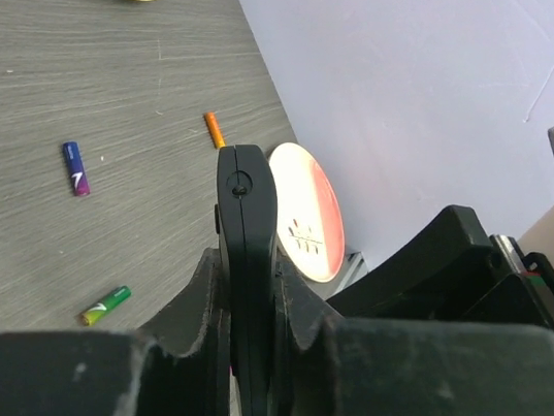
- Between the dish near <314, 208> and the orange battery near <214, 129>, what's the distance?
- 0.220 m
- Between the blue-and-purple battery near <77, 167> and the remote near <246, 253>, what's the distance?
- 0.267 m
- Between the spot at pixel <231, 18> and the green-and-yellow battery near <105, 306>, what's the distance?
- 0.469 m
- Between the spot at pixel <396, 196> and the spot at pixel <129, 6>, what's the distance?
- 0.476 m
- Between the spot at pixel <538, 70> and the spot at pixel <463, 250>, what's the distance?
- 0.521 m
- Between the spot at pixel <201, 127> and the spot at pixel <186, 161>, what's the distance?
- 0.059 m
- Would you say the spot at pixel <186, 161> or the spot at pixel <538, 70> is farther from the camera?
- the spot at pixel <538, 70>
